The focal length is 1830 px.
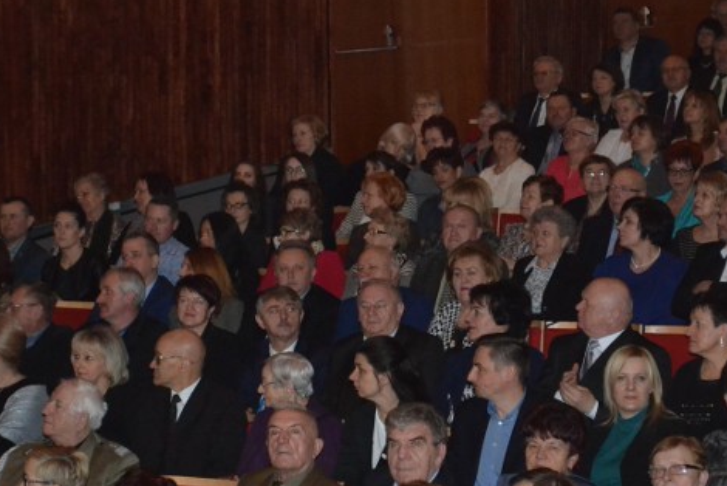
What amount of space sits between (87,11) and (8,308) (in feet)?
10.4

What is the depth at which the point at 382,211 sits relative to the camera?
8.02m

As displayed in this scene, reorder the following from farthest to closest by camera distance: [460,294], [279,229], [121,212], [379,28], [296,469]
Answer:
1. [379,28]
2. [121,212]
3. [279,229]
4. [460,294]
5. [296,469]

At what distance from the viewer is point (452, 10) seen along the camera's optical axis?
1257cm

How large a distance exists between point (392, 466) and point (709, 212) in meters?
2.81

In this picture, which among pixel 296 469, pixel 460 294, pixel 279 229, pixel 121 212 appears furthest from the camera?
pixel 121 212

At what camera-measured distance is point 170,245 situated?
847 cm

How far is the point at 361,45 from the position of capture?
477 inches

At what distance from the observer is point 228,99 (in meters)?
11.1

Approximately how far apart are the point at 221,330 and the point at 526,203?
181 centimetres

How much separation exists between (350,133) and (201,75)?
4.87 ft

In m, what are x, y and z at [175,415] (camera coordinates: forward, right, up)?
(6.23, -0.64, -0.59)

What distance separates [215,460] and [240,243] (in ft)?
7.81

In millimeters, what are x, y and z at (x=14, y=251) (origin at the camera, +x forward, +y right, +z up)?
(8636, -1653, -40)

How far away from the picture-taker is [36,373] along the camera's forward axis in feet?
22.9

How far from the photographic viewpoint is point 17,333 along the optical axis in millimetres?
6432

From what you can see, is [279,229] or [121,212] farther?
[121,212]

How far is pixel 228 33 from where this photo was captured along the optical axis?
36.2 feet

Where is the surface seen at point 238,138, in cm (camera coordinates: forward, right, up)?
(1121, -77, 64)

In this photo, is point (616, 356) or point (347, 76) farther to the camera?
point (347, 76)

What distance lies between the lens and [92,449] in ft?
18.9

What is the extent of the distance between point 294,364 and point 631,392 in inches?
42.9

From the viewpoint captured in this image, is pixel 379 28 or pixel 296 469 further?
pixel 379 28
